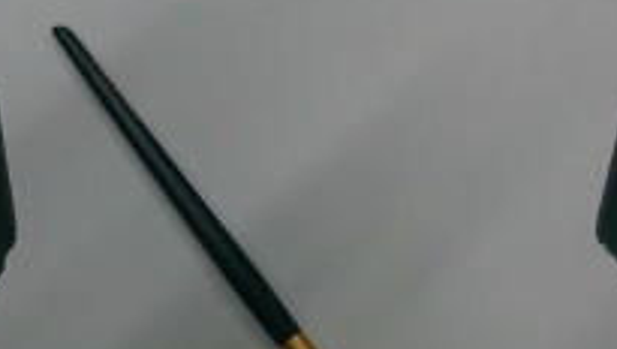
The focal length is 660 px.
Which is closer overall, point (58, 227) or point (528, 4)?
point (58, 227)

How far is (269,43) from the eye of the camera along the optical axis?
19.3cm

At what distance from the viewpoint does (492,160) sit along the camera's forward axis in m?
0.192

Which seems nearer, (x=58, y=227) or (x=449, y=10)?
(x=58, y=227)

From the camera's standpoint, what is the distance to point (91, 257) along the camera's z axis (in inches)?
6.80

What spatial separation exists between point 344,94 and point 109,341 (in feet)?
0.309

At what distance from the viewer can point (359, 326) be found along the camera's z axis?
177 mm

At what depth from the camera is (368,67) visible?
7.67 inches

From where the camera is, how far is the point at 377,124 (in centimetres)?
19.1

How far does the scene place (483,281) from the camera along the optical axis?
18.3 cm

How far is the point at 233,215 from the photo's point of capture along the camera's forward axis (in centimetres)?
18.0

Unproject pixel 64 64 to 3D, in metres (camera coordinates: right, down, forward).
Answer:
(-0.071, -0.032, 0.185)

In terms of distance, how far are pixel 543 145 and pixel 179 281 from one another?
0.111m

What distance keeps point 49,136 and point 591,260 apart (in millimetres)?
155

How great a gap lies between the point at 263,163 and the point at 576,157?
0.091 meters

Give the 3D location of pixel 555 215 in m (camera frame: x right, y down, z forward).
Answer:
(0.069, 0.011, 0.190)

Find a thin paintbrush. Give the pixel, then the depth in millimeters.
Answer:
[218,245], 175 millimeters
